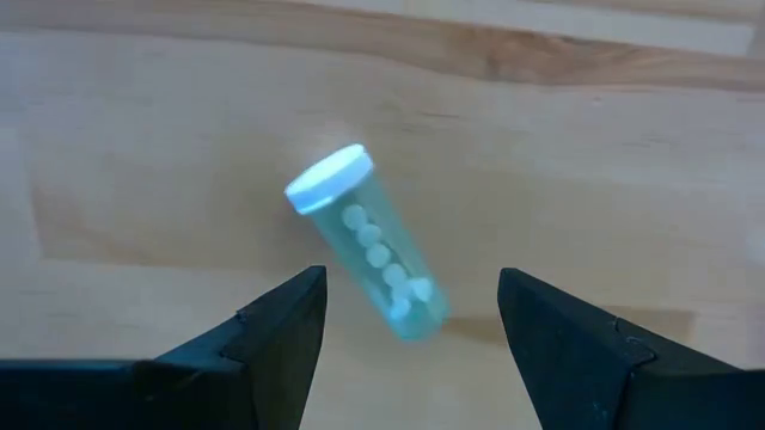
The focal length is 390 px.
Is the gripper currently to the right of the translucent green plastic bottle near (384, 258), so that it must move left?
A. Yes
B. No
A
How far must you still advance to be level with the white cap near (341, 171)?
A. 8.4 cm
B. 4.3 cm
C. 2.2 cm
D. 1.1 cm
D
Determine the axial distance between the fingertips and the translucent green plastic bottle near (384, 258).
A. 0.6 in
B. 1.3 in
A
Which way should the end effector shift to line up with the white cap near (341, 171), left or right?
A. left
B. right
A
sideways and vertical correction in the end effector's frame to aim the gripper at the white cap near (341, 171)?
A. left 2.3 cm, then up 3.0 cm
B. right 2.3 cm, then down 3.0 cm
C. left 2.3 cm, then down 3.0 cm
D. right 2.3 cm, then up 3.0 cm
A
